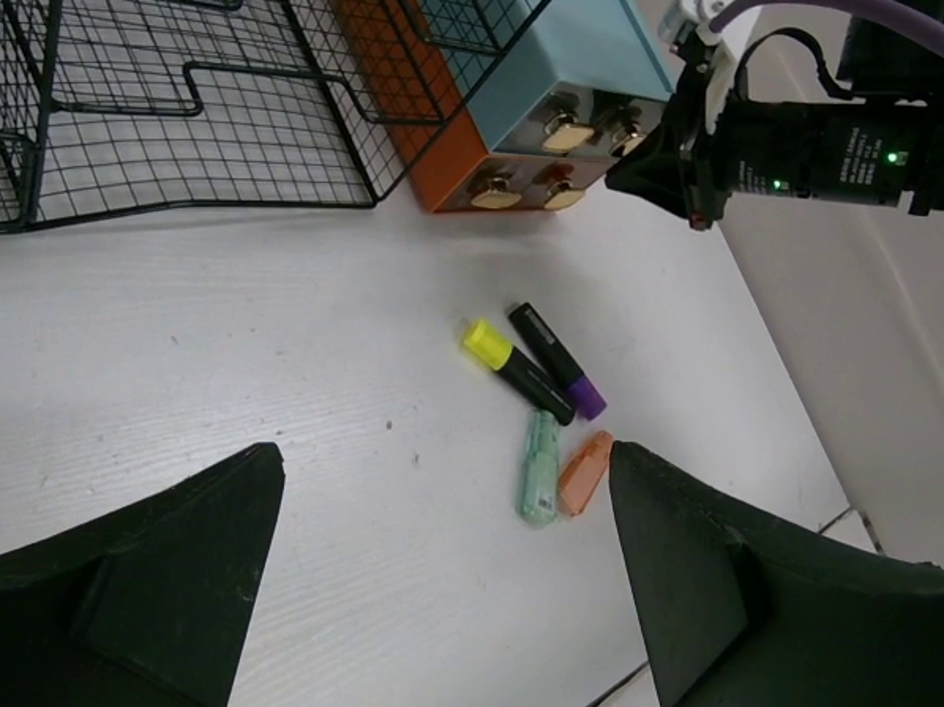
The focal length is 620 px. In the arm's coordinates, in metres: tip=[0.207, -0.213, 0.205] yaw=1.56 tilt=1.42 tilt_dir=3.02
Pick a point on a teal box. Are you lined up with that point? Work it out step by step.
Teal box: pixel (581, 86)
Spot straight below the gripper: (216, 587)
Gap right in the image ~ 0.126 m
Gap up in the image ~ 0.288 m
Image right, in the arm's axes = (cos(yaw), sin(yaw)) = (cos(1.56), sin(1.56)) = (0.011, 1.000)
Image up, in the arm's axes = (-sin(yaw), cos(yaw)) = (-1.000, 0.011)
Move = gap right * image right + gap up * image up = 0.126 * (0.011, 1.000) + 0.288 * (-1.000, 0.011) = (-0.287, 0.129) m
Target = tip + move = (0.207, -0.213) + (-0.287, 0.129) = (-0.080, -0.084) m
Distance to move = sqrt((-0.287)**2 + 0.129**2) = 0.315 m
Lined up (within 0.02 m)? 0.315 >= 0.02, so no
